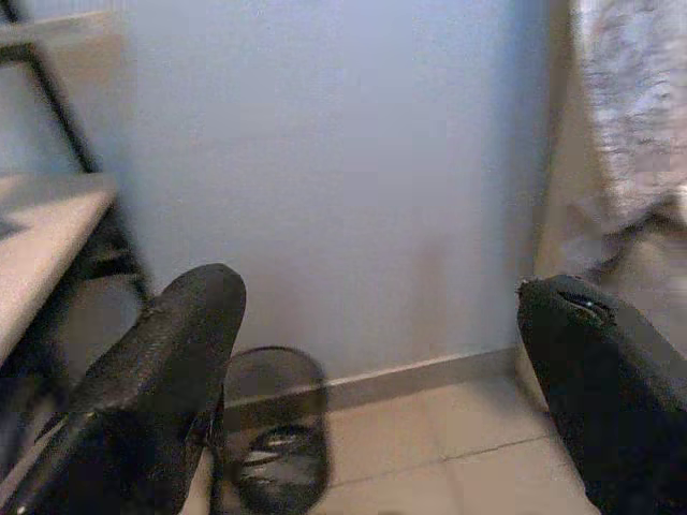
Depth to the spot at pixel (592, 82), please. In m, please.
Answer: Around 0.553 metres
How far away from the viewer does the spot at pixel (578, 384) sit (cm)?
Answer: Around 7.7 centimetres
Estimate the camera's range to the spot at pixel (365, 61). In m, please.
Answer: Around 0.637 metres
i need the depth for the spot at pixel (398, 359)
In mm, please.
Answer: Around 965 millimetres
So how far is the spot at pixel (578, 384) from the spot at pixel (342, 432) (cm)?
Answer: Around 93.1 centimetres
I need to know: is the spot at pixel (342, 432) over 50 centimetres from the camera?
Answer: Yes
